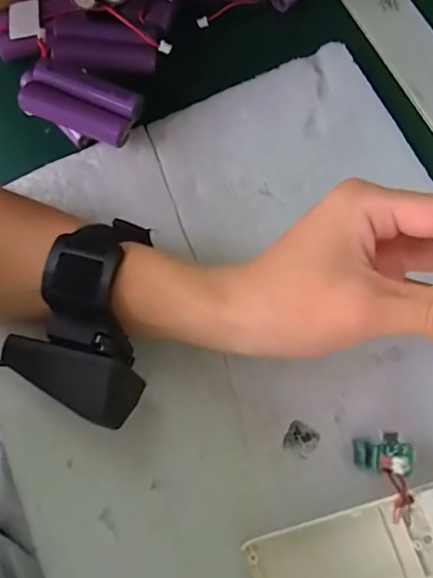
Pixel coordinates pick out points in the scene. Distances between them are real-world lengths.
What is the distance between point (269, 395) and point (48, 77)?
0.750 feet

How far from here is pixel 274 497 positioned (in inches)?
10.40

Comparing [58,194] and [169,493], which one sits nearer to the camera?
[169,493]

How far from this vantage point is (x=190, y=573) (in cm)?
25.6

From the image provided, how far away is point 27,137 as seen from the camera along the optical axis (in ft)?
1.36

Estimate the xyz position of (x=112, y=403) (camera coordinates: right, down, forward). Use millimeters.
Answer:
(-48, 53, 237)

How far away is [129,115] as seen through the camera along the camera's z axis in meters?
0.29

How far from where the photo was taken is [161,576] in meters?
0.26

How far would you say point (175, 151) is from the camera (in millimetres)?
312

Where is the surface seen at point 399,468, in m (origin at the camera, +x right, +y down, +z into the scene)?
(0.083, 0.081, 0.230)

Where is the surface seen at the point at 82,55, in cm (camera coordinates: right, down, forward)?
(-8.5, -14.7, 30.8)

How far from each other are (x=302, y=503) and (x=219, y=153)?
20.4cm

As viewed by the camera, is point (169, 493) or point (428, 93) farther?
point (428, 93)

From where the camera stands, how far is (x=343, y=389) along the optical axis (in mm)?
271

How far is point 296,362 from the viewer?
277mm

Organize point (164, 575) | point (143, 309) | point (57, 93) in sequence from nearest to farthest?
point (143, 309) < point (164, 575) < point (57, 93)

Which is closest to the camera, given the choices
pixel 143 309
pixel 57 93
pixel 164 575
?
pixel 143 309

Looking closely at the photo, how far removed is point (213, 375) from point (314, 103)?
0.18m

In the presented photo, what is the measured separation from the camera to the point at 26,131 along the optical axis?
1.344 ft

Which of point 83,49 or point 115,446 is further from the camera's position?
point 83,49

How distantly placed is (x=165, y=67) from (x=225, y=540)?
1.013 ft

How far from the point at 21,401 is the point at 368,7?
1.108 ft

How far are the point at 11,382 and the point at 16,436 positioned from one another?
0.03 metres
